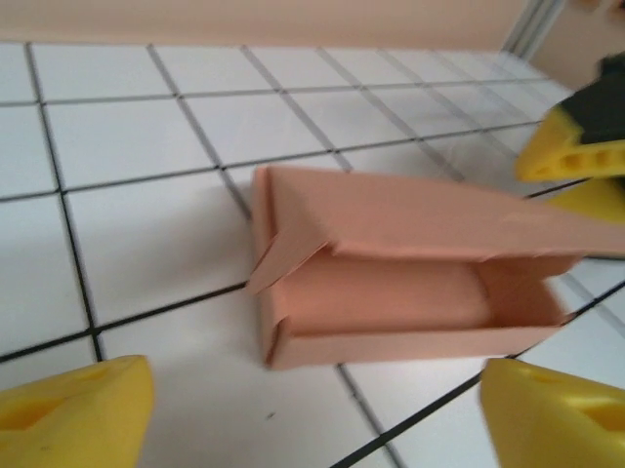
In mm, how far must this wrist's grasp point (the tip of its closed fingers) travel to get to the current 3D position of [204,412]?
94

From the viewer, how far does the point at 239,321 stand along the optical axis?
0.648 ft

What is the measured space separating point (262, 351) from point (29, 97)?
0.26 m

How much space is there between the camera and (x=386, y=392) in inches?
7.45

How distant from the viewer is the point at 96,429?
0.07m

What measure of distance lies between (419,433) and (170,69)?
355 mm

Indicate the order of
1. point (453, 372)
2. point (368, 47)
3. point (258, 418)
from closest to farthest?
point (258, 418), point (453, 372), point (368, 47)

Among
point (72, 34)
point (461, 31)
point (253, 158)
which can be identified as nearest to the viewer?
point (253, 158)

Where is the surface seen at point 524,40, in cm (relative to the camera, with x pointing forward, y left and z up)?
(67.8, -38.0, 34.8)

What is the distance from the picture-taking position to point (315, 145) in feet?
1.07

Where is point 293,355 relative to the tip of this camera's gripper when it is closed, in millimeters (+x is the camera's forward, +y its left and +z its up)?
(77, 9, -18)

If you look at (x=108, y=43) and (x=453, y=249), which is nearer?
(x=453, y=249)

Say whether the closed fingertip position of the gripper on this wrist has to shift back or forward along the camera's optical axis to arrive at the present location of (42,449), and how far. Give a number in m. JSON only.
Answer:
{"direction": "back", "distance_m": 0.035}

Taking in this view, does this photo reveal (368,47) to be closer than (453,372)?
No

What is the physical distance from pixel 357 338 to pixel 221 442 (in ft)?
0.23

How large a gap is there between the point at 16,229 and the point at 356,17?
1.550 feet

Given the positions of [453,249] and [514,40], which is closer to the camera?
[453,249]

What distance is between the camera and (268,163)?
0.964 feet

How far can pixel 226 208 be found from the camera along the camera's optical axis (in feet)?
0.82

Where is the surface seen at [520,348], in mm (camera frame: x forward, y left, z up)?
(214, -117, -63)

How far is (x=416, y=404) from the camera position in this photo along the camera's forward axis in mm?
188

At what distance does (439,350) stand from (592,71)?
2.145 ft

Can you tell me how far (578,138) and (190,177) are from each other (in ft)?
0.74

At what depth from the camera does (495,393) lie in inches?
3.44

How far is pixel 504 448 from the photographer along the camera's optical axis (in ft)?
0.28

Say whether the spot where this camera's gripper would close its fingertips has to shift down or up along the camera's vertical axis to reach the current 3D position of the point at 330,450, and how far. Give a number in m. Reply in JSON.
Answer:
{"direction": "down", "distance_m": 0.058}

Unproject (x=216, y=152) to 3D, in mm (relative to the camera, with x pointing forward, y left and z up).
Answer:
(288, 70, 62)
